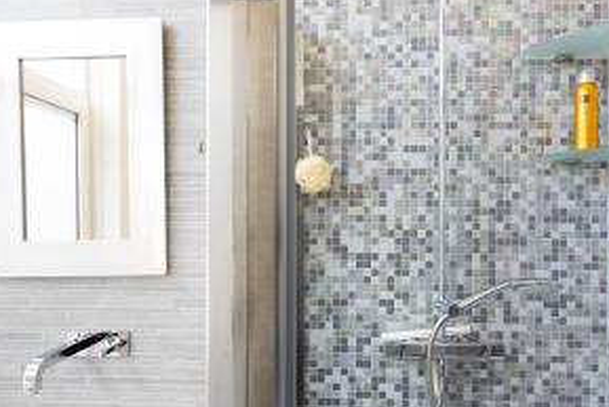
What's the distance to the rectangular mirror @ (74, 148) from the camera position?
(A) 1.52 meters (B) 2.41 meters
A
